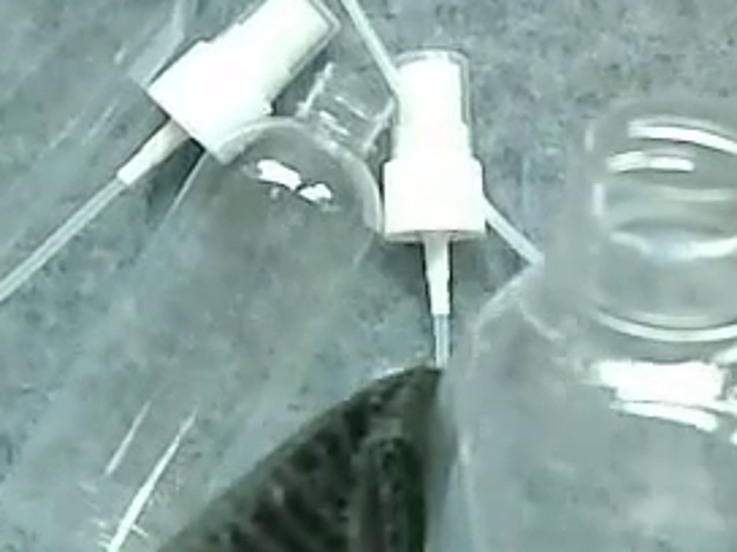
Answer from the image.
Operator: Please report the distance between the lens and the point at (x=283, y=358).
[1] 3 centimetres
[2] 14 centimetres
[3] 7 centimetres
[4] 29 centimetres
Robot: 4
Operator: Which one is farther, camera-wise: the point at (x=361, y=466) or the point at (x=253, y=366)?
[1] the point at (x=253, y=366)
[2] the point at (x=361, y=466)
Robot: 1
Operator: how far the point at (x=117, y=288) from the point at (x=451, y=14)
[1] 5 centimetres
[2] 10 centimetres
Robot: 2
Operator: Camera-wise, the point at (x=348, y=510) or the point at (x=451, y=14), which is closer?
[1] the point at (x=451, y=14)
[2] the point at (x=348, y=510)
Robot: 2
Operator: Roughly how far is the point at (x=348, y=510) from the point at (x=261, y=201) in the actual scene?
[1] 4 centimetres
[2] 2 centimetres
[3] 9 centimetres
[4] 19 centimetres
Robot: 4
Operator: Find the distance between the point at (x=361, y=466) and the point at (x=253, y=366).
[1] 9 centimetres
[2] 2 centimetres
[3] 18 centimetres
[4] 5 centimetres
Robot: 3
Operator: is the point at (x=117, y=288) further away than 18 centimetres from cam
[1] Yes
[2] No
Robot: 1
